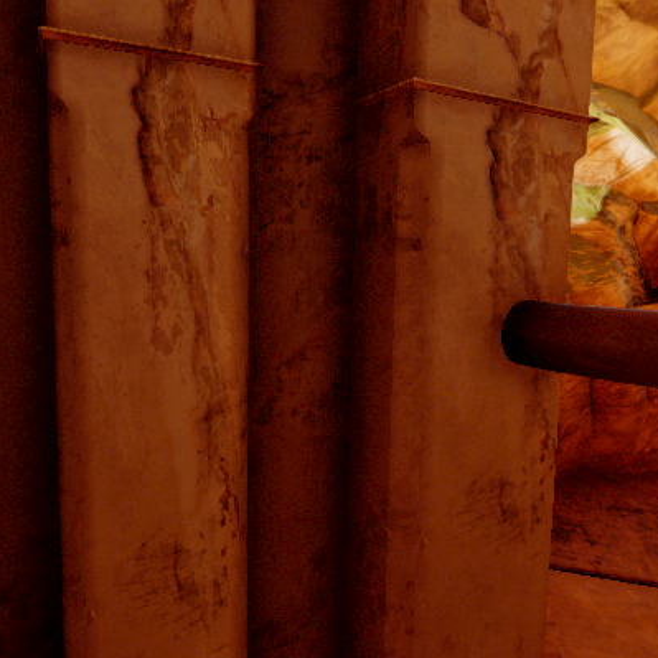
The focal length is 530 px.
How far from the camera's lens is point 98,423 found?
9.59ft

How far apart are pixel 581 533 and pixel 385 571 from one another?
22.3 ft

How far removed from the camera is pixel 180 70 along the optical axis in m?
2.89

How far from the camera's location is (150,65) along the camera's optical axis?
280 cm

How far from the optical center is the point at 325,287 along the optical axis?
13.4ft

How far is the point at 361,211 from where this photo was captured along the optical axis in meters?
4.06

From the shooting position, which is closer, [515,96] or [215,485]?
[215,485]

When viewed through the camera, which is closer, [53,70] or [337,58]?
[53,70]

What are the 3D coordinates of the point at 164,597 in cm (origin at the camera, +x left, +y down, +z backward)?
(104, 167, -328)

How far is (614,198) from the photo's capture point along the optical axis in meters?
13.5

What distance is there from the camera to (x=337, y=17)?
382 cm

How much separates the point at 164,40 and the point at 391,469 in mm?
3212

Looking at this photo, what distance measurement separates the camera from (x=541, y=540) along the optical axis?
4.94 meters

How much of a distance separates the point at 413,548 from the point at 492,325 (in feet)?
5.81

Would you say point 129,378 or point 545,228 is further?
point 545,228

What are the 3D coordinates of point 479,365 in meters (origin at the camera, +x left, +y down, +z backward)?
(-1.12, 0.26, -4.20)

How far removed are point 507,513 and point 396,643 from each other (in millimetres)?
1354

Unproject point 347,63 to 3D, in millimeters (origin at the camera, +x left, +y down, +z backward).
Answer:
(-119, -2009, -3917)

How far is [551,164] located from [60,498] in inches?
169

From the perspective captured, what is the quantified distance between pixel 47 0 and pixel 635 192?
1431 cm

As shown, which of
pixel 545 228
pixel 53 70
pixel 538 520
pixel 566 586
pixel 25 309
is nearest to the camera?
pixel 53 70

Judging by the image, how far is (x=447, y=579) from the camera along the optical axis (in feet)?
14.1

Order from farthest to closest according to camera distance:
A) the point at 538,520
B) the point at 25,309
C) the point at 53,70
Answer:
the point at 538,520 > the point at 25,309 > the point at 53,70
